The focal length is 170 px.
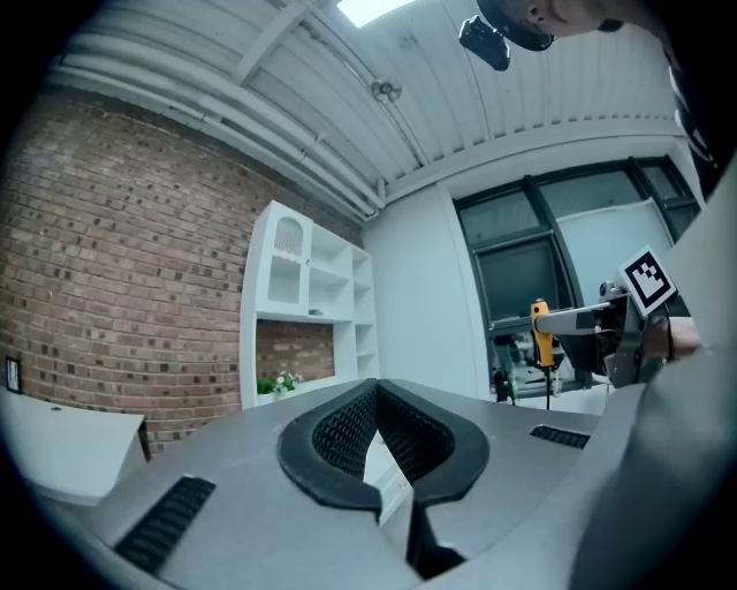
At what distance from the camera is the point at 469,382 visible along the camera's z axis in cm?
121.4

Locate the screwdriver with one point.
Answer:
[539,335]

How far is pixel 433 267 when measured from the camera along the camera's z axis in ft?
5.141

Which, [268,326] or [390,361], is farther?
[390,361]

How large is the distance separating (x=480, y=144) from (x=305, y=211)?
1.965m

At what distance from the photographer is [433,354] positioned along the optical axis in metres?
1.413

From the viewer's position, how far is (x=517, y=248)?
139.9cm

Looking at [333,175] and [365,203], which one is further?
[365,203]

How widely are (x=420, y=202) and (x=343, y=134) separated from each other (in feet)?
3.471

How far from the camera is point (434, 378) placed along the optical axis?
136.2 cm

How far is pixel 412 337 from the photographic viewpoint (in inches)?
60.77

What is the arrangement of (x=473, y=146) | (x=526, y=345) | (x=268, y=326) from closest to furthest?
(x=268, y=326), (x=526, y=345), (x=473, y=146)

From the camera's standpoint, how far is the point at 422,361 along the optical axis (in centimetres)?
145.2

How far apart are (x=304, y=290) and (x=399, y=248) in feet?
3.891

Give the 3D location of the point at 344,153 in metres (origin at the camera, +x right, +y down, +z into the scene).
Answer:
(-0.277, -1.437, 1.507)

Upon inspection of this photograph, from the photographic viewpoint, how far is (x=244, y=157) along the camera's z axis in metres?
0.991

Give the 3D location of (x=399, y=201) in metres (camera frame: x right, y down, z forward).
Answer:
(0.326, -1.107, 1.941)

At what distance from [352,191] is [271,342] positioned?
154.7 centimetres
